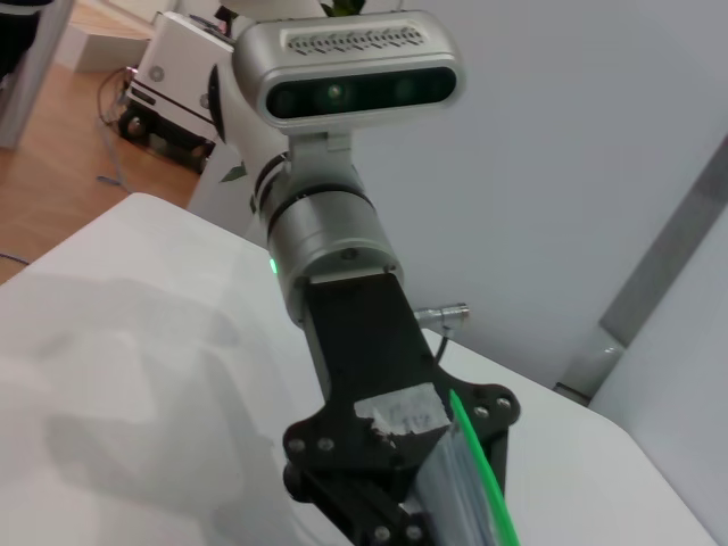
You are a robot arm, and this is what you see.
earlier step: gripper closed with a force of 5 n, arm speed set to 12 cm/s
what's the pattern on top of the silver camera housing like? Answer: it has rows of small slanted slots, like a vent.
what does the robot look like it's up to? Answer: handling a clear, green-edged item
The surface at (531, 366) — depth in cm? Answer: The camera is 79.3 cm from the surface at (531, 366).
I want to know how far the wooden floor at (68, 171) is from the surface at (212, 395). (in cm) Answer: It's about 280.4 cm.
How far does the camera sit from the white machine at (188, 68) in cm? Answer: 368.5 cm.
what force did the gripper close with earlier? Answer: it closed with a force of 5 n.
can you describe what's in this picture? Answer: a robot arm with a silver camera unit and a black gripper is reaching over a white table, with something clear and green-edged at the gripper, a pale grey surface behind and a bit of brown floor at the upper left.
